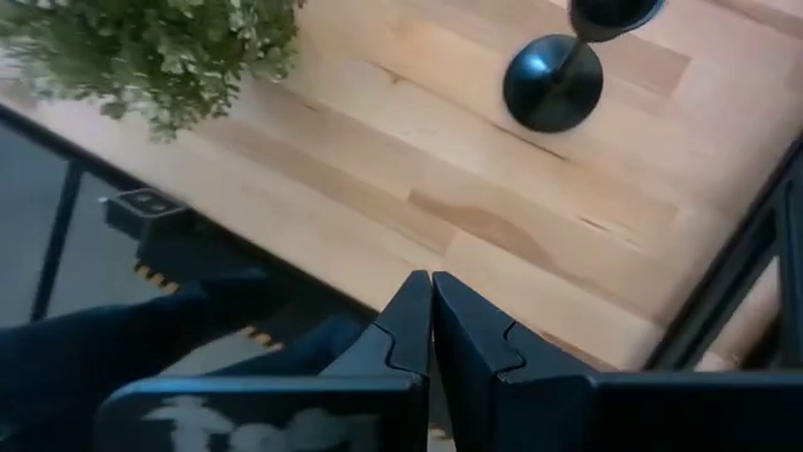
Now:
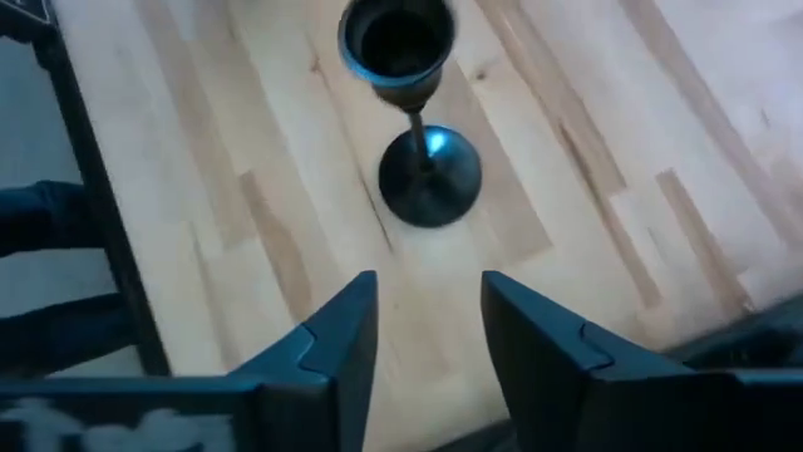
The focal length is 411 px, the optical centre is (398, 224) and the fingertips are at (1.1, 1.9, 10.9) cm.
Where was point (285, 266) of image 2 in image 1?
[496, 234]
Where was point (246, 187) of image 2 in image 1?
[420, 203]
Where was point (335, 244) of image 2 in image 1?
[524, 190]
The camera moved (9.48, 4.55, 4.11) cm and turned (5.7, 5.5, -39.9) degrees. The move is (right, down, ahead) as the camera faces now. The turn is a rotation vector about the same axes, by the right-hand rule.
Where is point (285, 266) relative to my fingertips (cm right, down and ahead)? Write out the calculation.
Match in image 1: (496, 234)
Lens distortion: small
Without the rotation = (496, 234) rotated by (-5.7, -5.5, 39.9) degrees = (417, 319)
Parallax in x = 417 - 285 = 132 px
Pixels from centre = 417 - 398 = 19 px
Depth = (focal length * move right - pixels from centre * move ahead) / parallax = (411 * 9.48 - 19 * 4.11) / 132 = (3896.28 - 78.09) / 132 = 3818.19 / 132 = 28.9 cm
Right of the camera = (x - centre x) * depth / focal length = (285 - 398) * 28.9 / 411 = -7.9 cm
Down from the camera = (y - centre y) * depth / focal length = (266 - 224) * 28.9 / 411 = 3.0 cm
Offset = (right, down, depth) - fingertips = (-7.9, 3.0, 28.9) - (1.1, 1.9, 10.9) = (-9.0, 1.1, 18.0) cm
Between the fingers? no
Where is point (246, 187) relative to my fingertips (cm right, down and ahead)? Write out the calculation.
Match in image 1: (420, 203)
Lens distortion: small
Without the rotation = (420, 203) rotated by (-5.7, -5.5, 39.9) degrees = (378, 247)
Parallax in x = 378 - 246 = 132 px
Pixels from centre = 378 - 398 = -20 px
Depth = (focal length * move right - pixels from centre * move ahead) / parallax = (411 * 9.48 - (-20) * 4.11) / 132 = (3896.28 - (-82.2)) / 132 = 3978.48 / 132 = 30.1 cm
Right of the camera = (x - centre x) * depth / focal length = (246 - 398) * 30.1 / 411 = -11.1 cm
Down from the camera = (y - centre y) * depth / focal length = (187 - 224) * 30.1 / 411 = -2.7 cm
Offset = (right, down, depth) - fingertips = (-11.1, -2.7, 30.1) - (1.1, 1.9, 10.9) = (-12.2, -4.6, 19.2) cm
Between the fingers? no
